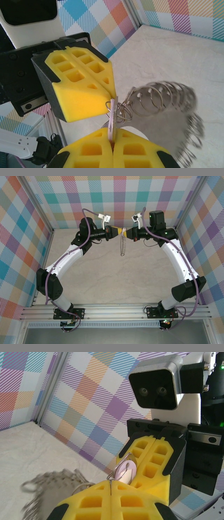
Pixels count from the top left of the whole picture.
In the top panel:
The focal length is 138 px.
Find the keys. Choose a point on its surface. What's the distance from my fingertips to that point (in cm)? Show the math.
Where the fingertips would meet: at (112, 136), depth ≈ 9.3 cm
Keys: at (112, 120), depth ≈ 7.1 cm
Ahead = object depth - fingertip depth = 7.1 - 9.3 = -2.2 cm
Right of the fingertips ≈ 0.0 cm
Down from the fingertips ≈ -1.6 cm
Distance = √(ahead² + right² + down²) = √((-2.2)² + 0.0² + (-1.6)²) = 2.7 cm
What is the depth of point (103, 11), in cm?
71.4
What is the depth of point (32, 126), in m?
0.82
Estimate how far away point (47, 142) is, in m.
0.53
